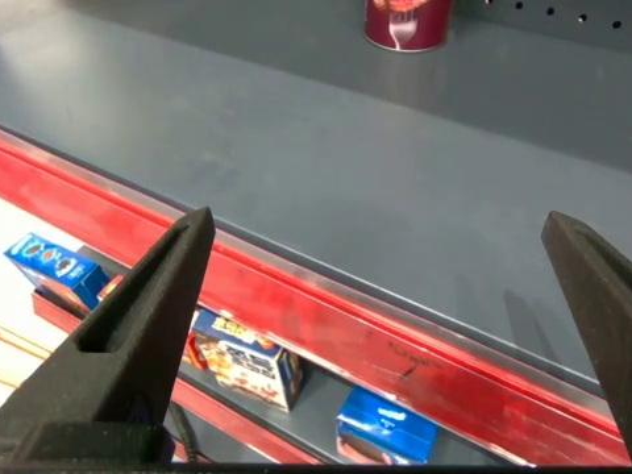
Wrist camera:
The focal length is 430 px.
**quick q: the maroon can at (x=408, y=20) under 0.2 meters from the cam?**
Nope.

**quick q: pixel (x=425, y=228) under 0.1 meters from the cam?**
Nope.

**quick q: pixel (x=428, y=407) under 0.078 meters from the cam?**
Nope.

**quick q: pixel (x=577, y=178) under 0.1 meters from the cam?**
Nope.

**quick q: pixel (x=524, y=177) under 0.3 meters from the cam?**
Yep.

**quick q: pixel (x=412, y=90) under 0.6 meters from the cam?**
Yep.

